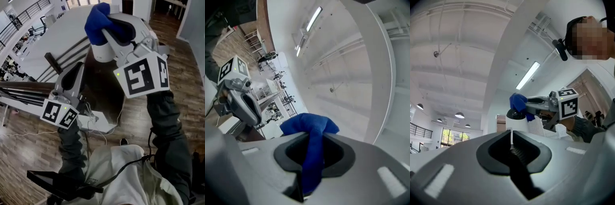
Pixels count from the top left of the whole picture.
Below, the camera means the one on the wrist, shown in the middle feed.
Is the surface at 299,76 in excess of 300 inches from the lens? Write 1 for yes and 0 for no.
0

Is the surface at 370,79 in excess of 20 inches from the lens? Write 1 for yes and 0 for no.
1

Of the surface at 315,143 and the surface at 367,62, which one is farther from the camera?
surface at 367,62

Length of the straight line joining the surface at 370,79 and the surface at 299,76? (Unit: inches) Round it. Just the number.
196

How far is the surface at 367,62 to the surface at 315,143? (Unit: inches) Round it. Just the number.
91

